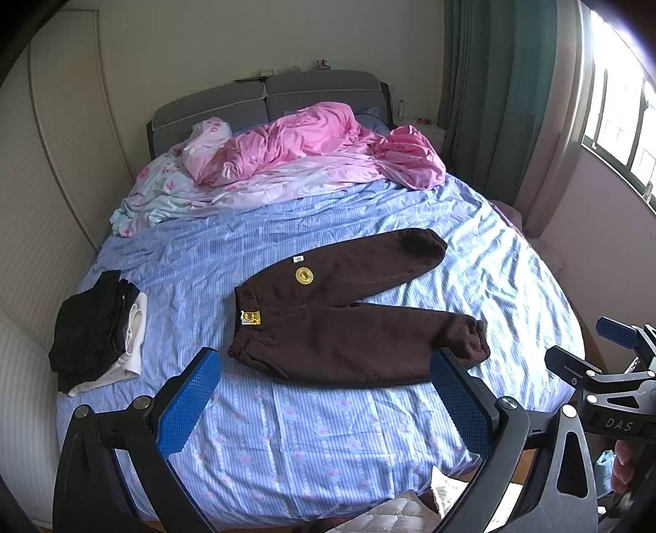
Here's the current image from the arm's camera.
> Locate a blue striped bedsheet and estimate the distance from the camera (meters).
(x=312, y=431), 0.397 m
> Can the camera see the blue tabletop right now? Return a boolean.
False
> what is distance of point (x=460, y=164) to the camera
~1.743 m.
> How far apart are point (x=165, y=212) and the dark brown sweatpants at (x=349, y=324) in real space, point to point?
~0.794 m.
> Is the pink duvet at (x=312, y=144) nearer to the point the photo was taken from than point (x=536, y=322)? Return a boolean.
False
